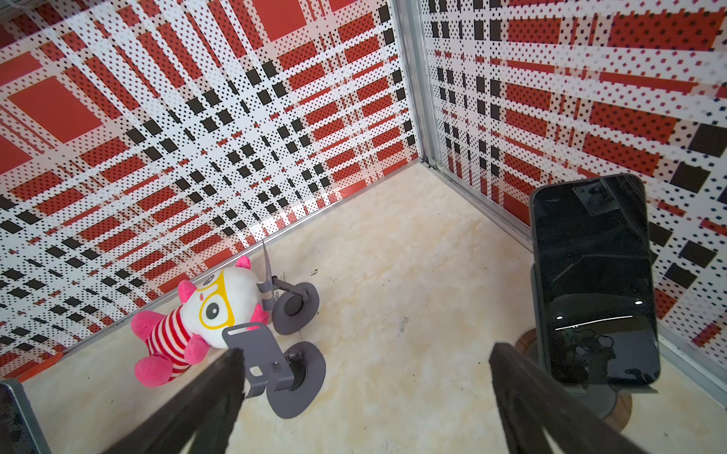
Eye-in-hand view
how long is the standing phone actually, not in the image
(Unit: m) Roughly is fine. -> 0.14
